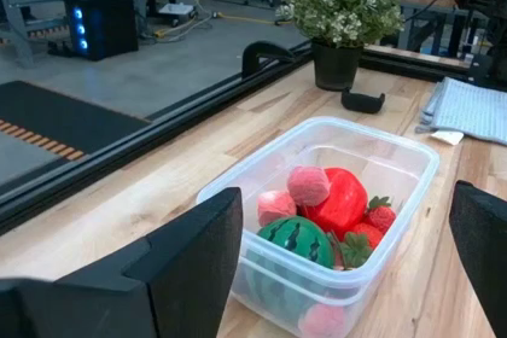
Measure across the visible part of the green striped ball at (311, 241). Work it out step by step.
Actual size ≈ 4.7 cm
Opposite edges: (271, 222), (334, 252)
Apparent size = √((334 - 271)² + (252 - 222)²) = 70 px
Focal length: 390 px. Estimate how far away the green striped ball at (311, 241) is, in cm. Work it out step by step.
Depth = focal length · actual size / apparent size = 390 · 4.7 / 70 = 26.2 cm
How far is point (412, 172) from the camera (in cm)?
33.1
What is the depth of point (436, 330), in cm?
26.8
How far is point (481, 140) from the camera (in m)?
0.53
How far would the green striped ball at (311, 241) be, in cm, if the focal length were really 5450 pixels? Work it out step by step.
Depth = focal length · actual size / apparent size = 5450 · 4.7 / 70 = 365.9 cm
